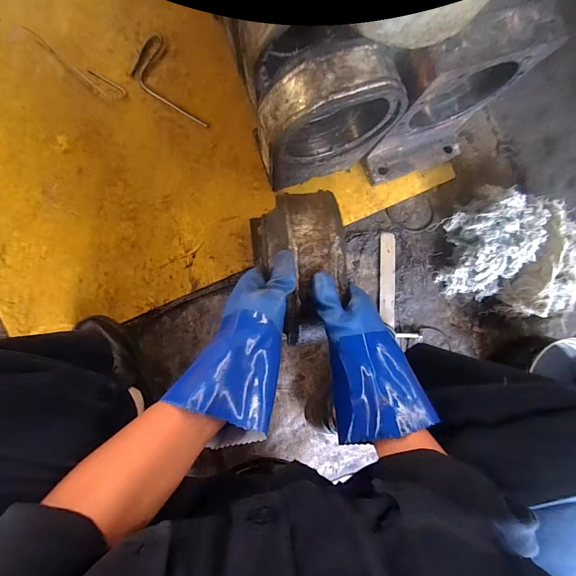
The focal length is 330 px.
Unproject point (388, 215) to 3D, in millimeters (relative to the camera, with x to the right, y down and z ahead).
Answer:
(232, -168, 764)

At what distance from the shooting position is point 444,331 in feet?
2.502

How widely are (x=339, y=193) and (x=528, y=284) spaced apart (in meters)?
0.439

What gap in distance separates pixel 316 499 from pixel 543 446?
0.223m

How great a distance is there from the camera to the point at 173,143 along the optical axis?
70.1 cm

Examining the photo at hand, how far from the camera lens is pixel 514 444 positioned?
1.049 ft

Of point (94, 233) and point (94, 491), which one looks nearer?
point (94, 491)

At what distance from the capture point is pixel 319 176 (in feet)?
2.405

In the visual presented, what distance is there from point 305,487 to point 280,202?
328mm

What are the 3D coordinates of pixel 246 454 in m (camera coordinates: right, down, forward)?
(-0.090, 0.360, 0.715)

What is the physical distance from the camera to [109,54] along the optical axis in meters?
0.684

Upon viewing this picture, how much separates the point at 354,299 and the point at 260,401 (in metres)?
0.171

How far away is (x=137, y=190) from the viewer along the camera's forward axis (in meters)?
0.685

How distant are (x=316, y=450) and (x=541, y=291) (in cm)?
57.2

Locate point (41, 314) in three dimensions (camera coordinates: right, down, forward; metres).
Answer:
(-0.485, 0.052, 0.654)

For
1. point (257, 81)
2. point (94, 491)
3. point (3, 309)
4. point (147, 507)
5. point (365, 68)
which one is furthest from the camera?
point (3, 309)

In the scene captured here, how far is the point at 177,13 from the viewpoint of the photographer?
2.359 feet

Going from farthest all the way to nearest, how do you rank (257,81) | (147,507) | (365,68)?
1. (257,81)
2. (365,68)
3. (147,507)

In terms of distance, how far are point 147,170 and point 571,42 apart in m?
1.078

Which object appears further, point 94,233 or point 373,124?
point 94,233

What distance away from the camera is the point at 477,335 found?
772 mm

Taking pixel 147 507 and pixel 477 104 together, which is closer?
pixel 147 507

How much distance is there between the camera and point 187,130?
2.321 feet
